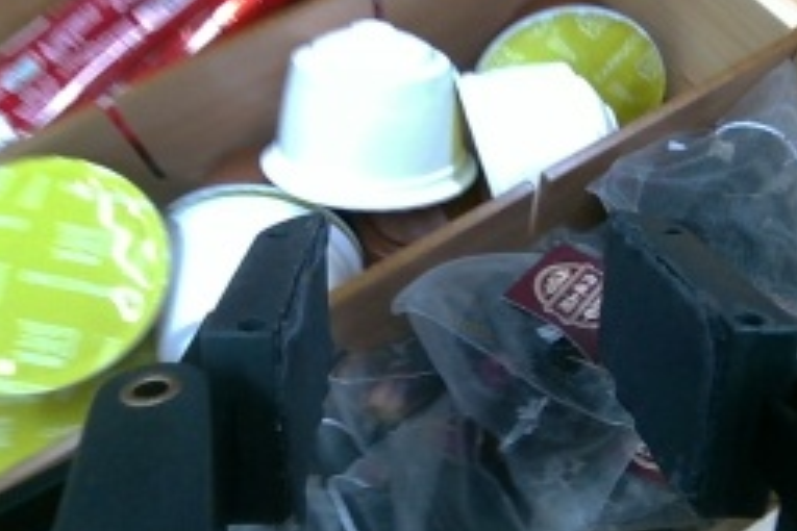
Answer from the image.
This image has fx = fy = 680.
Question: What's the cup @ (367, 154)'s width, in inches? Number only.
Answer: 1.7

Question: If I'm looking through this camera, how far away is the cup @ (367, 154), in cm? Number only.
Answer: 14.9

